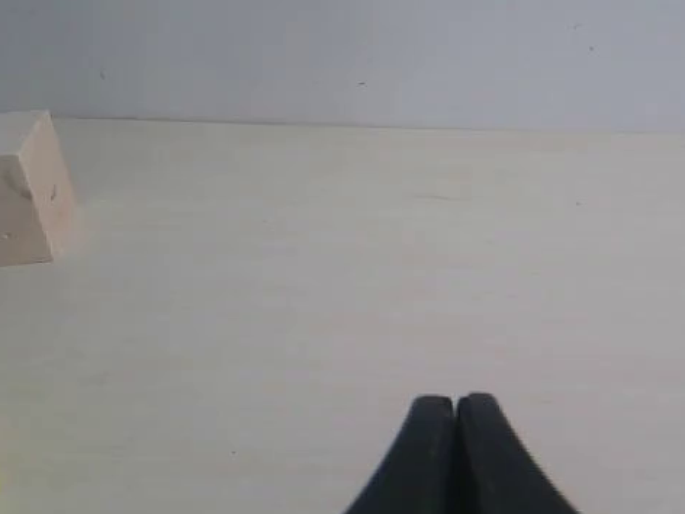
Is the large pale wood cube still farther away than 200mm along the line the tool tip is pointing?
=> Yes.
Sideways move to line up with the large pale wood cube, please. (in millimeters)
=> 268mm left.
